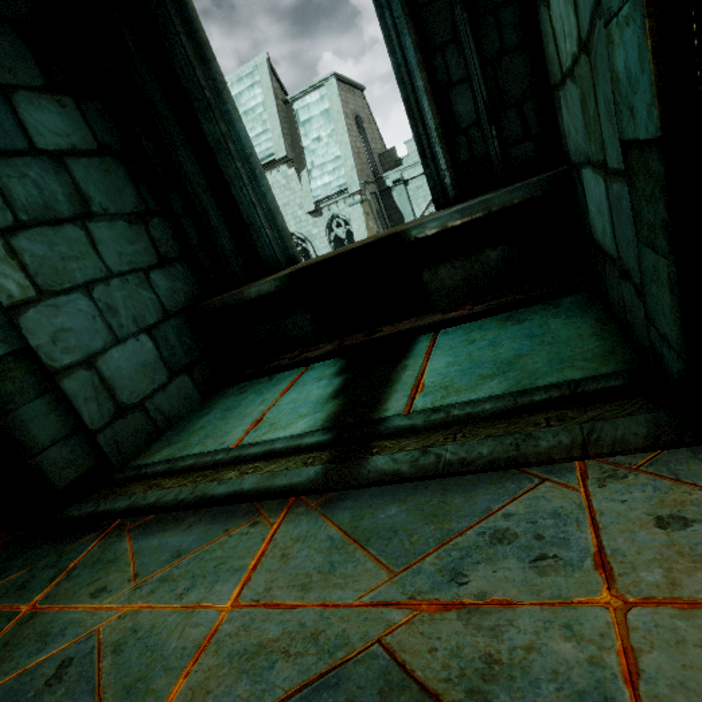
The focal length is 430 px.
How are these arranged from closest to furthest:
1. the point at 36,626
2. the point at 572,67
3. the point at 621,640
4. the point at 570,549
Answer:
the point at 621,640 < the point at 570,549 < the point at 36,626 < the point at 572,67

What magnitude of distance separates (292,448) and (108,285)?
1977 mm

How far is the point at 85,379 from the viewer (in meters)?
2.82

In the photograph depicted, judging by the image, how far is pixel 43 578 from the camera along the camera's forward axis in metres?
2.00

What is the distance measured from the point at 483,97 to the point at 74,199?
9.26 feet

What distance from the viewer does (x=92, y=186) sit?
3273 millimetres

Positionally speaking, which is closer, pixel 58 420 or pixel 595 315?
pixel 595 315

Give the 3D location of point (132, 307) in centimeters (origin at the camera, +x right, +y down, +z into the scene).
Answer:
(-161, -31, 329)

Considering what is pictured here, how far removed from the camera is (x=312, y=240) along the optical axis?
28.1 m

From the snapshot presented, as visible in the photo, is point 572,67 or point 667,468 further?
point 572,67

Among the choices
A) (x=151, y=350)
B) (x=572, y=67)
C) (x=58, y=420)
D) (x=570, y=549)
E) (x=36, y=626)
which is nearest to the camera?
(x=570, y=549)

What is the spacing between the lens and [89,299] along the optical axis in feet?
9.85

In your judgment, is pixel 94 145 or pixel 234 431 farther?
pixel 94 145

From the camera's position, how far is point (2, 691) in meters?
1.40

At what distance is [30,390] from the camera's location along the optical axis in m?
2.58

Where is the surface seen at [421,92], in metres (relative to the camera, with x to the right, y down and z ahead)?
(0.49, -1.75, 3.04)

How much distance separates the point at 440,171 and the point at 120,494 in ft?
9.92

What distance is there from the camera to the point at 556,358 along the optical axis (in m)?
1.98

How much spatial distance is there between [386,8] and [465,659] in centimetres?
354

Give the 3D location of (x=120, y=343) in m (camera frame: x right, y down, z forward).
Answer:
(-1.62, -0.04, 3.12)

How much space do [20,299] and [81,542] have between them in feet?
4.76

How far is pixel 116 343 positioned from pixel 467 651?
2.97 m

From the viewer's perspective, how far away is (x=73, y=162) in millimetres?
3191
